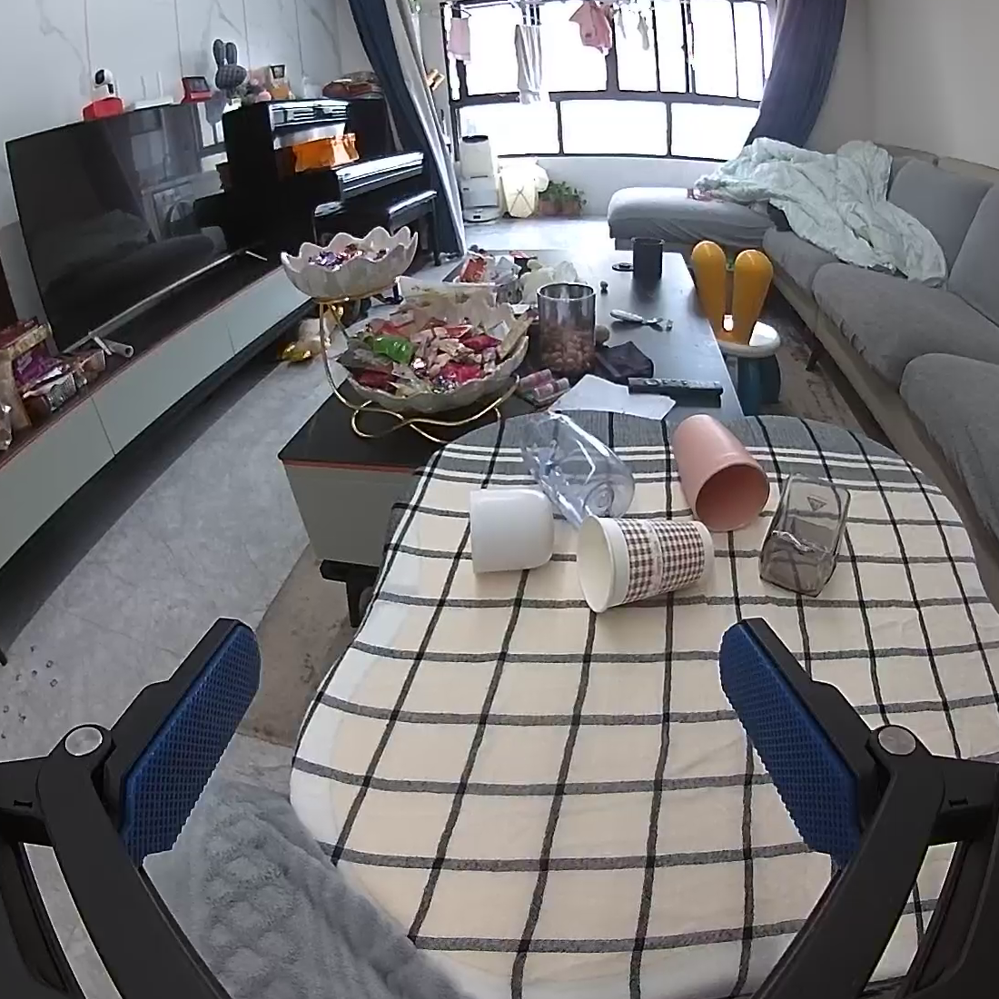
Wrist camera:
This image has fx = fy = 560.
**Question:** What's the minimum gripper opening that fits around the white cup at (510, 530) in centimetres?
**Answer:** about 6.6 cm

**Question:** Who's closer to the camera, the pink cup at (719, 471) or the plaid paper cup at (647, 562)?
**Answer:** the plaid paper cup

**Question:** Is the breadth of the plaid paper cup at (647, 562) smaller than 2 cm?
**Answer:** no

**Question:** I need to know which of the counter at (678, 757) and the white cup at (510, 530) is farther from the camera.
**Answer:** the white cup

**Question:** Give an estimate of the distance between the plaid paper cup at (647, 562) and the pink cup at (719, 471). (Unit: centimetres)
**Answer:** about 14.2 cm

